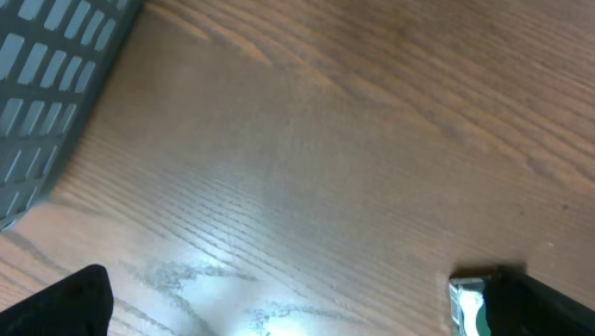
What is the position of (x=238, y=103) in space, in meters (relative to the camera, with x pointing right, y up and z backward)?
(-0.053, 0.059, -0.347)

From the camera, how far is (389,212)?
1.150ft

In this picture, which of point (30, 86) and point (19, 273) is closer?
point (30, 86)

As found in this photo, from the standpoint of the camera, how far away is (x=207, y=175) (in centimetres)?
35.2

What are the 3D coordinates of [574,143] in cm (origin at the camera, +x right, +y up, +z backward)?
(24.7, 2.2, -34.3)

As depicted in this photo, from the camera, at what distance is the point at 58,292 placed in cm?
8.0

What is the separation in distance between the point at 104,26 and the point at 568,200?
41.6 centimetres

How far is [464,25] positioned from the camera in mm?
339

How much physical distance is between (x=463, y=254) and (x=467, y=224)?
27 mm

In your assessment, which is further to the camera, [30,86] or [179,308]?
[179,308]

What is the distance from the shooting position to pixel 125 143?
0.351 m

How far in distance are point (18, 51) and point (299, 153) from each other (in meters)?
0.216

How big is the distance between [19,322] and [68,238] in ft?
1.092

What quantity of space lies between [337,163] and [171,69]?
172mm

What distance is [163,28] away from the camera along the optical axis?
1.129ft

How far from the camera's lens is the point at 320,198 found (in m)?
0.351

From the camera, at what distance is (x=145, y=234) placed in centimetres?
35.6

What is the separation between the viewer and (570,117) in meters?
0.342

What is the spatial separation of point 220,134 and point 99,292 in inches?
10.34

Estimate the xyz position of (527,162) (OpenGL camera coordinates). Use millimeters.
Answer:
(206, 5, -345)
